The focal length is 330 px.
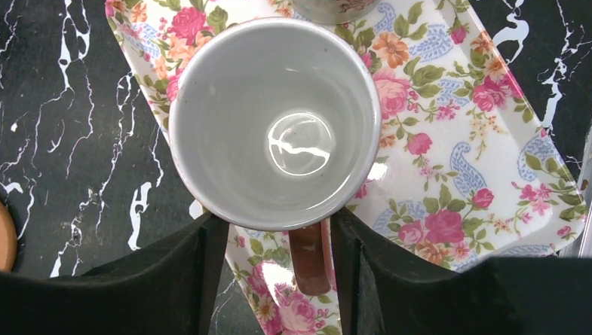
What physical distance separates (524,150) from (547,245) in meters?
0.06

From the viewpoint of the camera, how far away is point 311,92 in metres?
0.14

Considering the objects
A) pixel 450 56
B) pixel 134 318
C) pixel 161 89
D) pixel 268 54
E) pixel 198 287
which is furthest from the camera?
pixel 161 89

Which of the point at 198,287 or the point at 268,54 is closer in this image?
the point at 198,287

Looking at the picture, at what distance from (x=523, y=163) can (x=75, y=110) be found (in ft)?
1.06

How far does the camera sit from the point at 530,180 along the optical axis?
20.8cm

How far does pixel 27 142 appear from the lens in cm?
25.4

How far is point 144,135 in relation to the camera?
0.798 feet

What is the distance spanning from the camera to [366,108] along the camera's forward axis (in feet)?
0.37

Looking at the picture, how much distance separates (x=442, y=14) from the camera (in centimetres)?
21.7

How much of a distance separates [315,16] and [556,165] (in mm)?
176

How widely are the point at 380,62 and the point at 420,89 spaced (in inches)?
1.26

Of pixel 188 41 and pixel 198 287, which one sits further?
pixel 188 41

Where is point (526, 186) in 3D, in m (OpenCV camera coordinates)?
(0.148, 0.012, 0.208)

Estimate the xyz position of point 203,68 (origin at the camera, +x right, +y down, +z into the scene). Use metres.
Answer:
(-0.032, -0.035, 0.114)

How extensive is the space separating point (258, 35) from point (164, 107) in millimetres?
143

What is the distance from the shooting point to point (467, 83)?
0.21 meters

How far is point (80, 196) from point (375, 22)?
9.92 inches

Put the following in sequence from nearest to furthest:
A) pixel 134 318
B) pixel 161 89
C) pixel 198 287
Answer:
1. pixel 134 318
2. pixel 198 287
3. pixel 161 89

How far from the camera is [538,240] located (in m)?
0.20

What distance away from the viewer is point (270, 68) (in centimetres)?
12.7

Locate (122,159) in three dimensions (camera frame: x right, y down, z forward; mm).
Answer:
(-131, -6, 245)

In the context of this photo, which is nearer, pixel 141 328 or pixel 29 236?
pixel 141 328
